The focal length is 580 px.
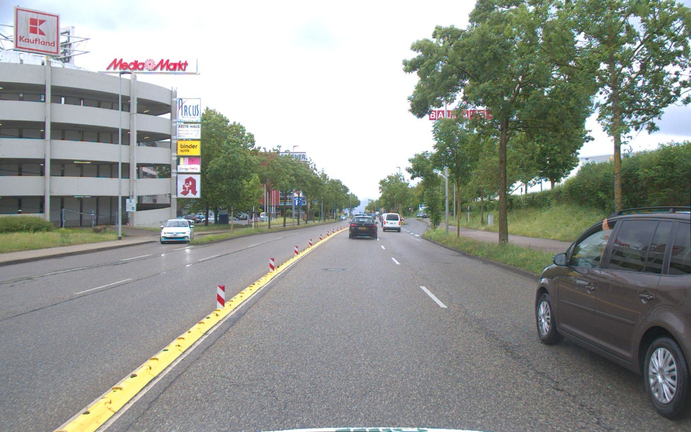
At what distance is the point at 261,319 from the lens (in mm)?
8578

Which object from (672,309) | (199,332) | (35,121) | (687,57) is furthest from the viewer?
(35,121)

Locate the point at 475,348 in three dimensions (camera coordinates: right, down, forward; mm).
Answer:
(1463, 1518, 6820)

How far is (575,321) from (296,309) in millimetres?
4545

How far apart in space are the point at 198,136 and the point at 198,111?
99.4 inches

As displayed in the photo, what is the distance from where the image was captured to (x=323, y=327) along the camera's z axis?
7.97 meters

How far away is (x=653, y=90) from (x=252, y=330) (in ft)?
37.9

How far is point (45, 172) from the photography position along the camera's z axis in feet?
168

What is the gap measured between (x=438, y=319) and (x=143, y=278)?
868cm

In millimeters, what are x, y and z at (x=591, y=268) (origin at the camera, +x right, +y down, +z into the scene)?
(2506, 554, 6057)

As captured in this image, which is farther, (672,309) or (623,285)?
(623,285)

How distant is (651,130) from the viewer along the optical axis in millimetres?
14619

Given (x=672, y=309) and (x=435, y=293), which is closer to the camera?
(x=672, y=309)

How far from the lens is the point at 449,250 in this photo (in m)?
27.7

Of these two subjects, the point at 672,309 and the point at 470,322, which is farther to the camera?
the point at 470,322

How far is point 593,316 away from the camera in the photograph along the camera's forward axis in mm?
5921

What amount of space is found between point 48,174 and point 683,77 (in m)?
46.5

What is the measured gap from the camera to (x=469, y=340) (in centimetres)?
729

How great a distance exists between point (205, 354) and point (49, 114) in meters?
47.6

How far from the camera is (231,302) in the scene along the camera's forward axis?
9118 millimetres

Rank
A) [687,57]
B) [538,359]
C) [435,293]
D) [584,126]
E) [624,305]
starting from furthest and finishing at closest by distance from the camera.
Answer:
[584,126] → [687,57] → [435,293] → [538,359] → [624,305]

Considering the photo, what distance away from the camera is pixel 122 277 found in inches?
608

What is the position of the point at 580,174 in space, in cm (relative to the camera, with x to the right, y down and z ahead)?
(1452, -228, 3677)
